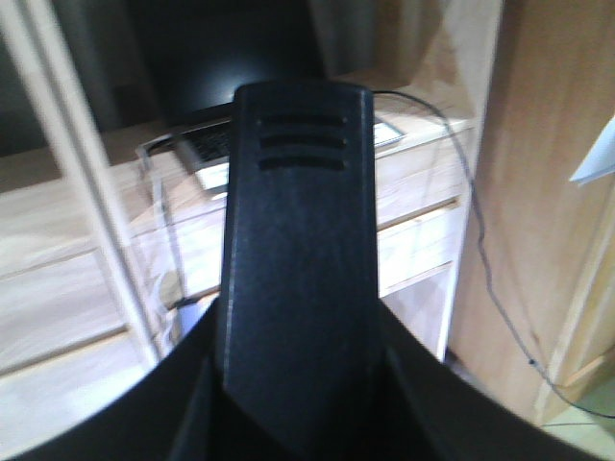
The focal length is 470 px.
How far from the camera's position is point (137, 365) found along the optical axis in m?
0.740

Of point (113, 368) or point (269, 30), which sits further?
point (269, 30)

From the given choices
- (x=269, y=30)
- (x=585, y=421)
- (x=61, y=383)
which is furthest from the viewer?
(x=585, y=421)

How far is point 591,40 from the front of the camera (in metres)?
0.734

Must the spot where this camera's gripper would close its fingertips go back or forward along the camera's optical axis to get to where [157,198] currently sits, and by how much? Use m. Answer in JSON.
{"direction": "forward", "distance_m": 0.516}

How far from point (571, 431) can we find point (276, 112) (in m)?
1.541

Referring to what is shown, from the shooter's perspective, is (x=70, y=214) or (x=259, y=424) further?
(x=70, y=214)

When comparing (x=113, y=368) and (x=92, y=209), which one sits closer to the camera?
(x=92, y=209)

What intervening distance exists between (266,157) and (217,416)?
2.04 inches

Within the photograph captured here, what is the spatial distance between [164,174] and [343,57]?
1.905 feet

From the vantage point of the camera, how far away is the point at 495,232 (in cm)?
94.9

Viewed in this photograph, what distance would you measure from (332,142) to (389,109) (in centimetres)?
78.7

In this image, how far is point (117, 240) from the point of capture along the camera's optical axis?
2.042 ft

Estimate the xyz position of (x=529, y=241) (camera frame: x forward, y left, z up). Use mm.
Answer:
(897, -439, -61)

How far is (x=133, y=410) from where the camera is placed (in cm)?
7.4

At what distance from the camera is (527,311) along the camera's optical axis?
1.033 metres

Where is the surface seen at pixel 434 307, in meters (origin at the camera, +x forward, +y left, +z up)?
(1.118, -0.325, -0.232)

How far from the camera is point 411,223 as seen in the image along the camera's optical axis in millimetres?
874

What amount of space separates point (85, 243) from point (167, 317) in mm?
172

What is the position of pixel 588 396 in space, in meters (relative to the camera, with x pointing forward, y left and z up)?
(1.351, -0.828, -0.531)

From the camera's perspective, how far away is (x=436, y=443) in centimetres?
6.7

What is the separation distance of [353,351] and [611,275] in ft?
3.363

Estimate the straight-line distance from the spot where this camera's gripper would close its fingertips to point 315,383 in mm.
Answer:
29

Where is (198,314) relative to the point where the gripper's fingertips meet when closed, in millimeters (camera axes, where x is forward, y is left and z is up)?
(578, 145, -125)

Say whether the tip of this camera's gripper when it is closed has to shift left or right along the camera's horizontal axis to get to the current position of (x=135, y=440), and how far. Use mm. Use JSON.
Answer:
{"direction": "left", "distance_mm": 22}

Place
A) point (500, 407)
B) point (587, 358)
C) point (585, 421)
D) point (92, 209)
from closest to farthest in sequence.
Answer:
point (500, 407) < point (92, 209) < point (587, 358) < point (585, 421)

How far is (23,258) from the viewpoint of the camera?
579mm
